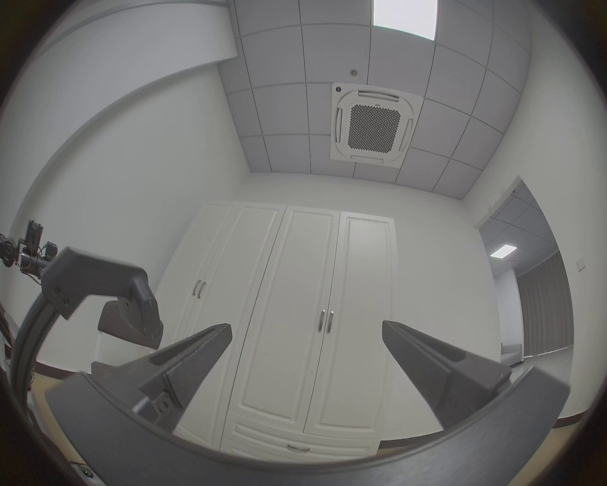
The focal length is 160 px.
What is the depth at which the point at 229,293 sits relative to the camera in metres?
0.900

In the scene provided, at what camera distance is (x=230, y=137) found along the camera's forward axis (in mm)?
1750

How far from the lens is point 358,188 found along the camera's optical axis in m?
2.077

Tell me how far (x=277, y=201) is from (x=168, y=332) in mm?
1720

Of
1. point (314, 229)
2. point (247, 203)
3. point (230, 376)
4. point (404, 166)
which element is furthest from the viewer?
point (404, 166)

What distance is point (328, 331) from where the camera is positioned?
0.770 meters

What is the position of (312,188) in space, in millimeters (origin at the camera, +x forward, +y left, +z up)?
(2121, -125, 725)

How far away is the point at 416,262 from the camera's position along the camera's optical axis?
4.894ft

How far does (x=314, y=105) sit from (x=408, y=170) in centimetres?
143.0

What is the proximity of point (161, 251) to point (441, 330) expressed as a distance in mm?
2590

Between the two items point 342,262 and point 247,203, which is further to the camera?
point 247,203

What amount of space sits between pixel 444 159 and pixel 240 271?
2565 millimetres

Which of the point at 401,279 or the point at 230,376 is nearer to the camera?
the point at 230,376

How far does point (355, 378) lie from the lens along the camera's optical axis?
63.7cm

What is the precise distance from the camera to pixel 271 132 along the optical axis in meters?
1.798

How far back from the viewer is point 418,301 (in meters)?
1.293

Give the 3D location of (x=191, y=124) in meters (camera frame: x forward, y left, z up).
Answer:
(1.134, 1.051, 1.114)

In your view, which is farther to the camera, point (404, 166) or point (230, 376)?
point (404, 166)

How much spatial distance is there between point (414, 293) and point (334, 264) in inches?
39.87

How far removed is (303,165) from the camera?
2.178 meters

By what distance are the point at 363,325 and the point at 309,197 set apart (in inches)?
64.11

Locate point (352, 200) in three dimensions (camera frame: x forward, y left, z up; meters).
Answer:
(1.968, -0.623, 0.535)

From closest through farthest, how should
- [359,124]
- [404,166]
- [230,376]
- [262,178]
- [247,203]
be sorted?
[230,376]
[247,203]
[359,124]
[404,166]
[262,178]
